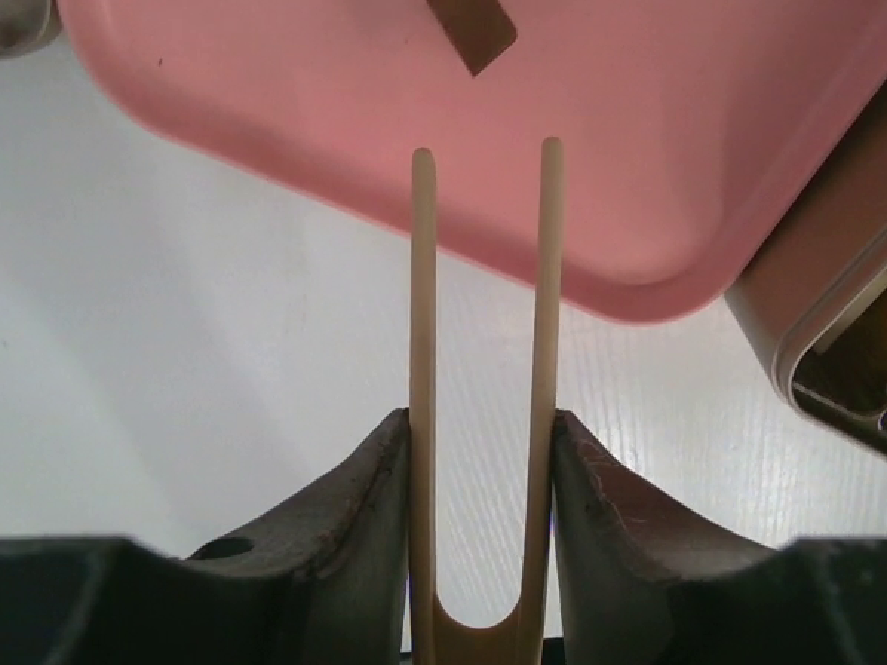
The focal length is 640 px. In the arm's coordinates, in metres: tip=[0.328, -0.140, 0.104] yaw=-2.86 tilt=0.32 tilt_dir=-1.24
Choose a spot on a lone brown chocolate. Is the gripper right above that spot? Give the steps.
Lone brown chocolate: at (469, 25)
Where the gripper would land: (488, 269)
Offset right in the picture ≈ -0.005 m
Offset up in the picture ≈ 0.076 m
Picture right, in the arm's axes = (cos(yaw), sin(yaw)) = (cos(-2.86), sin(-2.86)) = (-0.961, -0.278)
Picture up, in the arm's axes = (-sin(yaw), cos(yaw)) = (0.278, -0.961)
Move = offset right * picture right + offset up * picture up = -0.005 * (-0.961, -0.278) + 0.076 * (0.278, -0.961) = (0.026, -0.072) m
New position = tip + move = (0.328, -0.140) + (0.026, -0.072) = (0.354, -0.212) m
Length of the move = sqrt(0.026^2 + (-0.072)^2) = 0.077 m
Lined up (within 0.02 m)? 0.077 >= 0.02, so no
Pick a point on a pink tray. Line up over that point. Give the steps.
Pink tray: at (690, 164)
Where the gripper would land: (488, 269)
Offset right in the picture ≈ 0.066 m
Offset up in the picture ≈ 0.034 m
Picture right, in the arm's axes = (cos(yaw), sin(yaw)) = (cos(-2.86), sin(-2.86)) = (-0.961, -0.278)
Picture up, in the arm's axes = (-sin(yaw), cos(yaw)) = (0.278, -0.961)
Move = offset right * picture right + offset up * picture up = 0.066 * (-0.961, -0.278) + 0.034 * (0.278, -0.961) = (-0.054, -0.051) m
New position = tip + move = (0.328, -0.140) + (-0.054, -0.051) = (0.274, -0.191) m
Length of the move = sqrt((-0.054)^2 + (-0.051)^2) = 0.074 m
Lined up already (within 0.02 m)? 0.074 >= 0.02, so no
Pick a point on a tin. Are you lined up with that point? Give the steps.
Tin: at (881, 269)
Where the gripper would land: (488, 269)
Offset right in the picture ≈ 0.103 m
Offset up in the picture ≈ 0.023 m
Picture right, in the arm's axes = (cos(yaw), sin(yaw)) = (cos(-2.86), sin(-2.86)) = (-0.961, -0.278)
Picture up, in the arm's axes = (-sin(yaw), cos(yaw)) = (0.278, -0.961)
Move = offset right * picture right + offset up * picture up = 0.103 * (-0.961, -0.278) + 0.023 * (0.278, -0.961) = (-0.093, -0.051) m
New position = tip + move = (0.328, -0.140) + (-0.093, -0.051) = (0.235, -0.191) m
Length of the move = sqrt((-0.093)^2 + (-0.051)^2) = 0.106 m
Lined up (within 0.02 m)? 0.106 >= 0.02, so no
